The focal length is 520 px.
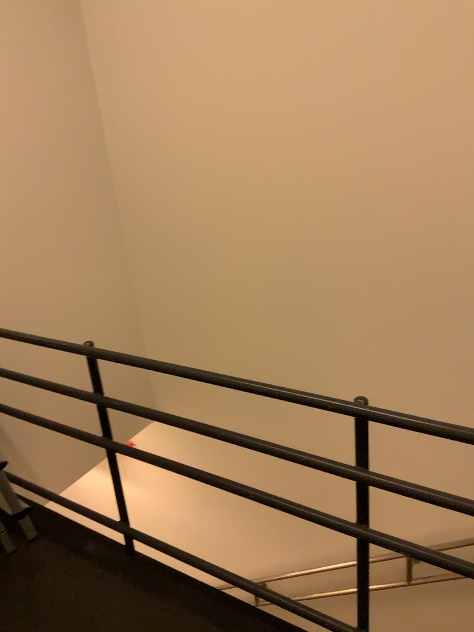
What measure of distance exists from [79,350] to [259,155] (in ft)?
4.47

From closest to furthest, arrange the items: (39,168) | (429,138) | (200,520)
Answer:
(429,138) < (39,168) < (200,520)

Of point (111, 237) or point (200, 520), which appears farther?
point (200, 520)

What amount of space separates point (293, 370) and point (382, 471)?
27.2 inches

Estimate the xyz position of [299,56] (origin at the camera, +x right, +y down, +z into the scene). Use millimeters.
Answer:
(268, -1077, 2240)

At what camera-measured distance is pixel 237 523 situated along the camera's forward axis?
11.7ft

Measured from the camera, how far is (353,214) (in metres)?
2.36

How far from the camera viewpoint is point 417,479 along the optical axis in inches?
102

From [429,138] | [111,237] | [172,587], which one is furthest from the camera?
[111,237]

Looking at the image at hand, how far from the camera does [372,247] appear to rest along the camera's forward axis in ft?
7.75

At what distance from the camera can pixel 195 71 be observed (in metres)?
2.54

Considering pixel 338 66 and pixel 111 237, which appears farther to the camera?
pixel 111 237

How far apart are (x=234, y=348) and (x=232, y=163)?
3.37 feet

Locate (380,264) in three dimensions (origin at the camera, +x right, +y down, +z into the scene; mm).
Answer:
(652, -203, 2371)

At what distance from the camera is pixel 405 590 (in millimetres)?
3096

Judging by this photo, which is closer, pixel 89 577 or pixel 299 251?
pixel 89 577

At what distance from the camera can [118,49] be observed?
2.74m

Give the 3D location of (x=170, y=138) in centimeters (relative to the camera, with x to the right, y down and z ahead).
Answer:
(-34, -90, 275)

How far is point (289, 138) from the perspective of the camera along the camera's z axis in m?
2.39

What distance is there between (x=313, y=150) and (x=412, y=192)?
0.48 metres

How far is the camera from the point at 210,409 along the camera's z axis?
3291mm

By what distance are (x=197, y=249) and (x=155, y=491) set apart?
212cm

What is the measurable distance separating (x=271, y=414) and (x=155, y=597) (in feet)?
4.56
